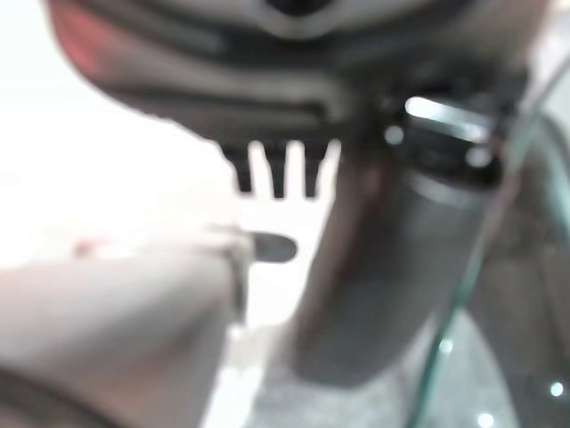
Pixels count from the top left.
In terms of depth, which comes first from the camera: the spot at (304,323) or the spot at (351,218)? Reply in plain English. Between the spot at (304,323) and the spot at (351,218), the lens is nearest to the spot at (351,218).
Can you measure the spot at (351,218) to the spot at (335,152)? Reply in plain English. The distance from the spot at (351,218) to the spot at (335,152) is 1.8 cm.
Estimate how far from the lens the spot at (189,78) is. Reply in plain English. The distance from the camera to the spot at (189,78) is 5.8 cm.
What's the distance from my viewpoint to the spot at (335,152)? Reply in plain English. The estimated depth of the spot at (335,152) from the camera is 7.2 cm.
Which object lies further away from the lens, the spot at (201,99) or the spot at (181,305)? Reply in plain English. When the spot at (201,99) and the spot at (181,305) are compared by camera distance, the farther is the spot at (181,305).
Not the pixel distance, the real one: how far is the spot at (201,99) from the spot at (356,179)? Reply in plain English. The distance of the spot at (201,99) from the spot at (356,179) is about 4.0 cm.
the camera and the spot at (356,179) less than 8 cm apart? Yes.
